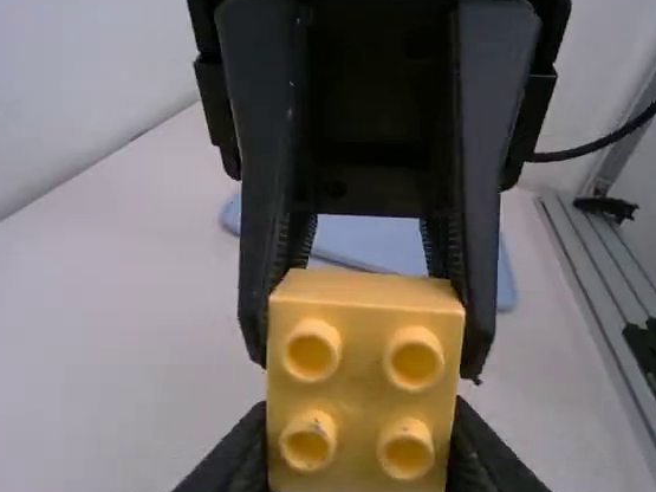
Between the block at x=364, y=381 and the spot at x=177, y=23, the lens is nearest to the block at x=364, y=381.
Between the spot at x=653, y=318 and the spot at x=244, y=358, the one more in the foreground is the spot at x=244, y=358.
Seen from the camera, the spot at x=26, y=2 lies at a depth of 48 centimeters.
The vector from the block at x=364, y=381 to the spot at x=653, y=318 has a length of 60 centimeters.
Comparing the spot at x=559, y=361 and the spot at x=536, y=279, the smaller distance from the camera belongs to the spot at x=559, y=361.
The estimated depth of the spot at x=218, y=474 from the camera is 6 centimeters.
